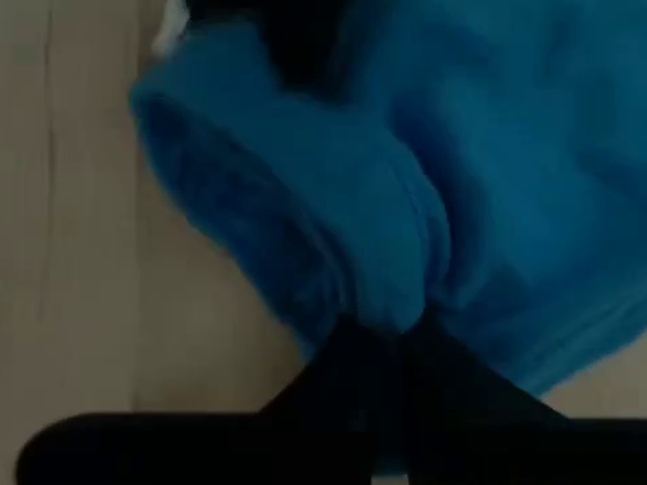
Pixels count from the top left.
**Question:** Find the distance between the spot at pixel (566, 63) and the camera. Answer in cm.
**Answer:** 13.1 cm

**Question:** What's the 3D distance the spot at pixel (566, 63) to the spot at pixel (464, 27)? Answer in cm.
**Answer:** 3.5 cm

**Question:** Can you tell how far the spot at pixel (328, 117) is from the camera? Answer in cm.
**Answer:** 10.1 cm

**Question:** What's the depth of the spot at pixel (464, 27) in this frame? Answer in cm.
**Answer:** 12.6 cm

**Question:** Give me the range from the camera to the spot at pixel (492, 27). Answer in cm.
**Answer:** 12.9 cm

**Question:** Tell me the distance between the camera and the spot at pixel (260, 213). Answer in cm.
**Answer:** 11.4 cm

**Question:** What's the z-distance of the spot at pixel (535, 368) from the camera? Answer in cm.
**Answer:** 10.7 cm

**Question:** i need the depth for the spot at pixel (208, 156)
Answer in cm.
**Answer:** 11.4 cm

